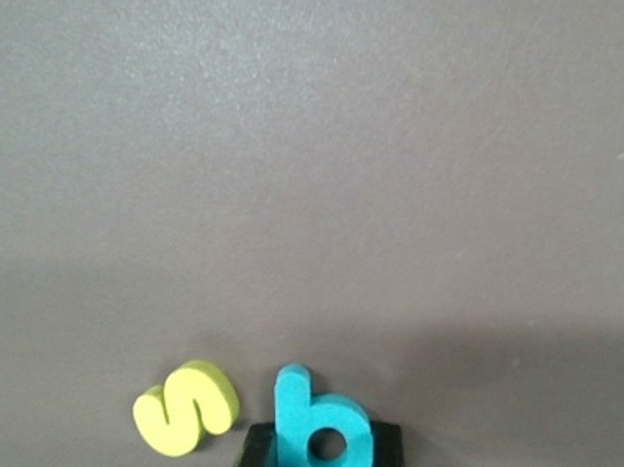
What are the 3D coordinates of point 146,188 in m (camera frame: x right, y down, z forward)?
(-0.043, -0.012, 0.164)

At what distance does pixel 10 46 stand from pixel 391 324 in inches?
4.94

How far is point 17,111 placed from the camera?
16.9 centimetres

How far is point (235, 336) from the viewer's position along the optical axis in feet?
0.530

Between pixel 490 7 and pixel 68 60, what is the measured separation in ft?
0.363

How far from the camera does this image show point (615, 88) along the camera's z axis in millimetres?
142

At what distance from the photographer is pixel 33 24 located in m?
0.168

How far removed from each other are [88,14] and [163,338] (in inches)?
3.45

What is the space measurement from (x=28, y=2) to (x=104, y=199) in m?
0.056

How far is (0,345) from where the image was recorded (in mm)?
173

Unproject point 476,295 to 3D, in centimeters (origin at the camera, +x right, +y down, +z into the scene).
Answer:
(4.2, 1.6, 15.0)

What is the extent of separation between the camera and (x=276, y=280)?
15.9 centimetres

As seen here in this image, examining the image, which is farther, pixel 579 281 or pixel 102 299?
pixel 102 299

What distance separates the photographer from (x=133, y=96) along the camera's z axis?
164 millimetres

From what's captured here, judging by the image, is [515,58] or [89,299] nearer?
[515,58]

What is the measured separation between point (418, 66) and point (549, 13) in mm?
35

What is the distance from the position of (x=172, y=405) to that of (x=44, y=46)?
0.101 meters

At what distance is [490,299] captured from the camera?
15.0 centimetres

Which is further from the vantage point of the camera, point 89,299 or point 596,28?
point 89,299

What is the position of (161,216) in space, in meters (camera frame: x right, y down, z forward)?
(-0.039, -0.004, 0.164)

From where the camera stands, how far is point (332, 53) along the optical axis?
15.4 centimetres
